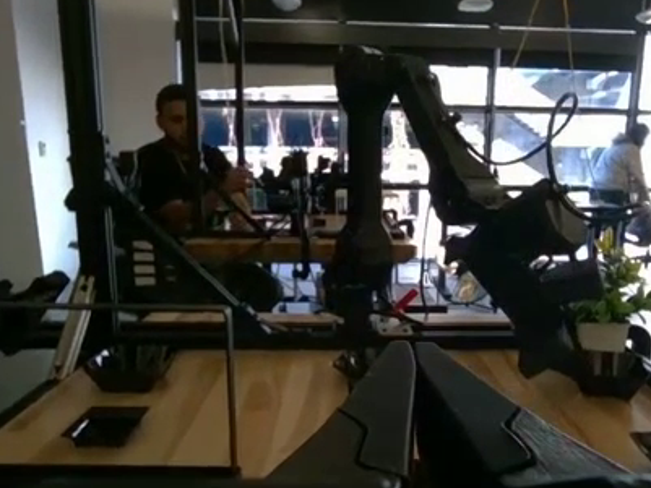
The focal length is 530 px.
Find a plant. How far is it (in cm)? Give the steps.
Position in the image: (627, 300)
Opposite edges: (588, 322), (641, 267)
Apparent size = √((641 − 588)² + (322 − 267)²) = 76 px
True size ≈ 10.3 cm
Distance = focal length × true size ÷ apparent size = 530 × 10.3 ÷ 76 = 71.8 cm
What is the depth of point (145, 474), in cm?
44.7
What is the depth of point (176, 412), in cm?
56.5
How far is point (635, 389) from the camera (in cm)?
62.2
